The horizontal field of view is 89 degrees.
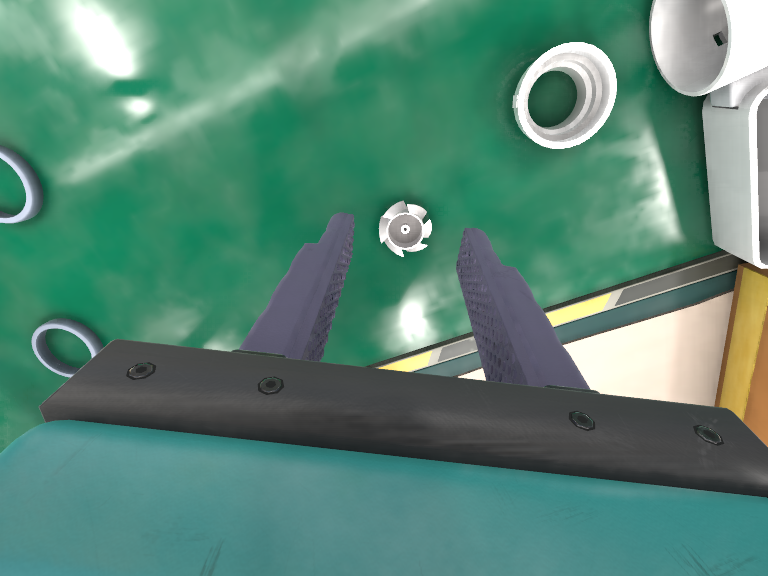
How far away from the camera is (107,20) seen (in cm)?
21.8

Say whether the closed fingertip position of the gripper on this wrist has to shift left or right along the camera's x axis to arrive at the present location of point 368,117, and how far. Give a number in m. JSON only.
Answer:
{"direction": "left", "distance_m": 0.021}

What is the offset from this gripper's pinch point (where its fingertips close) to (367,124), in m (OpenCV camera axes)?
(-0.022, -0.074, 0.028)

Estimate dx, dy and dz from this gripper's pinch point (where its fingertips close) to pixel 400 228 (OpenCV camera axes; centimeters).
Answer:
(-0.1, -1.5, 5.2)

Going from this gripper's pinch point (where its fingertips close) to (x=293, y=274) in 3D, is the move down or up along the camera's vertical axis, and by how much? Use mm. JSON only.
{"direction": "down", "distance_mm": 20}

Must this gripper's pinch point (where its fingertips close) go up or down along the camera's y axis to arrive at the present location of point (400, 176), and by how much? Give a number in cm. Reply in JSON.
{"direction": "up", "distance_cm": 4.6}

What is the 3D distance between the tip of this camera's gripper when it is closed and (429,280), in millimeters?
73

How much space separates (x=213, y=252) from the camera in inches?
10.71

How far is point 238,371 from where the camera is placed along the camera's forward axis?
0.075 m

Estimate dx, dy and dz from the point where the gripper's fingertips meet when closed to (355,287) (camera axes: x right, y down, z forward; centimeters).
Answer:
(-3.2, 2.4, 7.2)

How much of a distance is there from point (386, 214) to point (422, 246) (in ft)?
0.103

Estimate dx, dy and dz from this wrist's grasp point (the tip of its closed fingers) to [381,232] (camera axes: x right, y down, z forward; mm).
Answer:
(-14, -12, 47)

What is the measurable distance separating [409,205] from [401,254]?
32 millimetres

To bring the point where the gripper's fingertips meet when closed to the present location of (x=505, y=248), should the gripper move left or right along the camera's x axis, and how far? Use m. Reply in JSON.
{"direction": "right", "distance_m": 0.070}

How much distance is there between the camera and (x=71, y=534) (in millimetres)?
47

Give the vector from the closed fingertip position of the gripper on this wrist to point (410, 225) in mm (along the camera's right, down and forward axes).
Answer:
(6, -17, 51)

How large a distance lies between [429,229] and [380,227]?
0.105ft

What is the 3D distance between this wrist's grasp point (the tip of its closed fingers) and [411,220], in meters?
0.053

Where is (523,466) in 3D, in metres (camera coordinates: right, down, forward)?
(0.023, 0.029, 0.064)

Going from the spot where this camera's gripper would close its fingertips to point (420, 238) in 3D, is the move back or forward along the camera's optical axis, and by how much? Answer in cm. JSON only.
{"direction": "forward", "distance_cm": 4.5}
